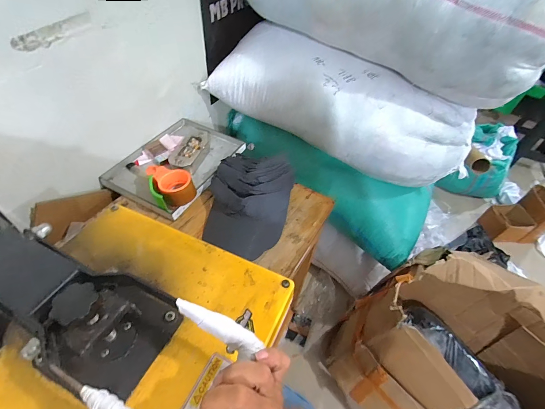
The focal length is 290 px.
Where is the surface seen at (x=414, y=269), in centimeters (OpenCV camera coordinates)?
(51.9, 23.9, 106.0)

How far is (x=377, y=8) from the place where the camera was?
71.8cm

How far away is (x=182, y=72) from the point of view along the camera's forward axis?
0.92 m

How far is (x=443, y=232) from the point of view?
158.3 centimetres

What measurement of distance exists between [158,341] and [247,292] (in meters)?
0.14

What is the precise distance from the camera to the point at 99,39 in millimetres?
647

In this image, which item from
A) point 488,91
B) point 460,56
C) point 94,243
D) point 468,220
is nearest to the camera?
point 94,243

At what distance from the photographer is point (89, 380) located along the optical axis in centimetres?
34.4

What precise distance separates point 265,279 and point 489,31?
745mm

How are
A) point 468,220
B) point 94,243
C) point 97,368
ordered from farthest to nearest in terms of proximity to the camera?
point 468,220
point 94,243
point 97,368

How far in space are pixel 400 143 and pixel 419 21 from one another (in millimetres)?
326

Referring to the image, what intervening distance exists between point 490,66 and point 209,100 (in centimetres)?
86.3

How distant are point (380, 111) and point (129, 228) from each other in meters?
0.74

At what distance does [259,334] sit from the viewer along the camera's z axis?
15.95 inches

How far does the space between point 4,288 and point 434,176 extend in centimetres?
107.5

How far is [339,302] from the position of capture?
1333 mm

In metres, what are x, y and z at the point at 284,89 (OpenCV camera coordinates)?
(0.038, -0.381, 0.961)

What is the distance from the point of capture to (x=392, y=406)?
97.9 centimetres

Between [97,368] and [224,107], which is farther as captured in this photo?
[224,107]

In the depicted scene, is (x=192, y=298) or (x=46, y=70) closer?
(x=192, y=298)

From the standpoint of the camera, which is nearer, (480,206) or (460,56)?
(460,56)

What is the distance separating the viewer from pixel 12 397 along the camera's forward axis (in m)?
0.34

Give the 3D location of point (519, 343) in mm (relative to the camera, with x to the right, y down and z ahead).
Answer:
(891, 499, 1043)
